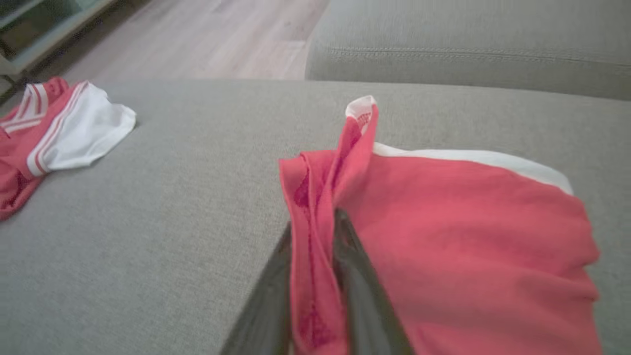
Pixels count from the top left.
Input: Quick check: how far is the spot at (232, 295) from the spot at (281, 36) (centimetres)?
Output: 126.5 cm
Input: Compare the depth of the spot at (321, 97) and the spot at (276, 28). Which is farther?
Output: The spot at (276, 28)
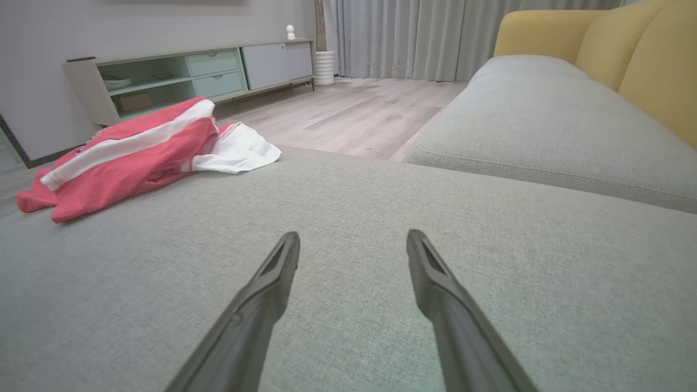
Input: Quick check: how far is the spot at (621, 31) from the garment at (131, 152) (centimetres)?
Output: 192.2 cm
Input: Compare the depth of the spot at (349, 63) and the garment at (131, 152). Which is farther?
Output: The spot at (349, 63)
